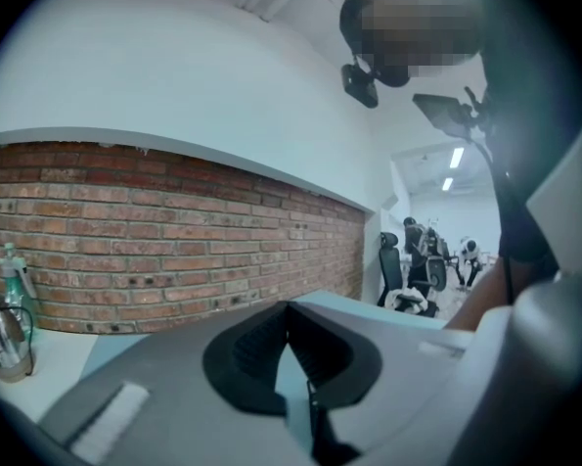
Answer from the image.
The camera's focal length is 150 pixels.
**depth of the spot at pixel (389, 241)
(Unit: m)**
1.385 meters

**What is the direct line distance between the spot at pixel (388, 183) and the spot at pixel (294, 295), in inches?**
60.9 inches

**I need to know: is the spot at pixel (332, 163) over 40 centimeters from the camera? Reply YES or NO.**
YES

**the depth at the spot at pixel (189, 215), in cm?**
46.9 centimeters

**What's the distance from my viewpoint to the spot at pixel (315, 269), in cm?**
97.7 centimeters

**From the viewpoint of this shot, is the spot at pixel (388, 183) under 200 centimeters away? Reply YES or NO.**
YES

